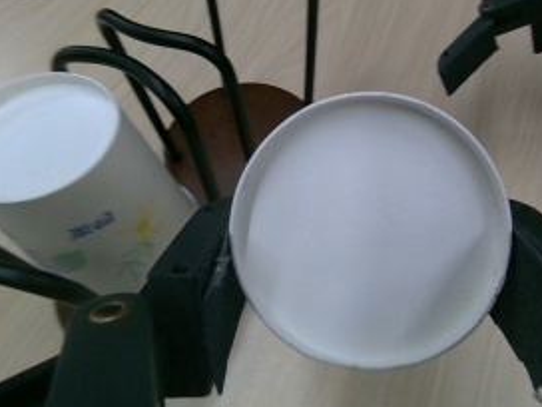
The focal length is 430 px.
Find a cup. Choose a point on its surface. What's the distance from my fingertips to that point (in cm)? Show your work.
Where the fingertips would meet: pixel (358, 228), depth ~ 11.4 cm
Cup: pixel (52, 164), depth ~ 13.3 cm
Forward = object depth - fingertip depth = 13.3 - 11.4 = 1.9 cm
Right of the fingertips ~ -9.2 cm
Down from the fingertips ~ -1.8 cm
Straight-line distance = sqrt(forward**2 + right**2 + down**2) = sqrt(1.9**2 + (-9.2)**2 + (-1.8)**2) = 9.6 cm
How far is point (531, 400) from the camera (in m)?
0.224
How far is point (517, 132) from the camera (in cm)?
31.5
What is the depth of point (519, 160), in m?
0.302
